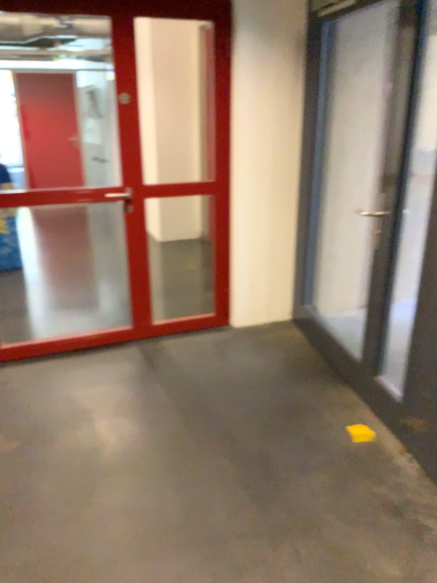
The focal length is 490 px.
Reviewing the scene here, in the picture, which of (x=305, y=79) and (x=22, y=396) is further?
(x=305, y=79)

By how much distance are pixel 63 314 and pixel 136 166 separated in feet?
4.80

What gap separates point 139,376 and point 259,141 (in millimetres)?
1724

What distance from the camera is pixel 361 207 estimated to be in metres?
3.59

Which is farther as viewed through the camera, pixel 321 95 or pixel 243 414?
pixel 321 95

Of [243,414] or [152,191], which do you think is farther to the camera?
[152,191]

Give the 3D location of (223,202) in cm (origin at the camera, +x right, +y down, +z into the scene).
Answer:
(4, -57, 340)

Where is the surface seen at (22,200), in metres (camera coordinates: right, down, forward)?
(-1.13, -0.49, 2.84)

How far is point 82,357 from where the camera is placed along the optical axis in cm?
325

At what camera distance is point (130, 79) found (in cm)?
293

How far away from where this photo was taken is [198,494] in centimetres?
211

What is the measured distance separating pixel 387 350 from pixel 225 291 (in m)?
1.33

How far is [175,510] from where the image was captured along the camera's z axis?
2025mm

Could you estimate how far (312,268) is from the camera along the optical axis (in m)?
3.59

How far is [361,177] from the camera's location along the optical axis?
3.51 m

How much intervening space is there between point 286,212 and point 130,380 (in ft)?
5.24

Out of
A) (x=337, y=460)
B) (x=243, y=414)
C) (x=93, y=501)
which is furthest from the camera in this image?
(x=243, y=414)

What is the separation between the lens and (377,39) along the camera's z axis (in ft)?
10.5

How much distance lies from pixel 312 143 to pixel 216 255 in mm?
1005

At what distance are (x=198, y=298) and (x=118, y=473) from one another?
7.39 ft

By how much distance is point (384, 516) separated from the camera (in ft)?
6.54

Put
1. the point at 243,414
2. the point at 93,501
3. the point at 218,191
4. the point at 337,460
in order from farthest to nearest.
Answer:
1. the point at 218,191
2. the point at 243,414
3. the point at 337,460
4. the point at 93,501

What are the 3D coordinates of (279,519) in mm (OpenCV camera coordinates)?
(251, 943, 1980)
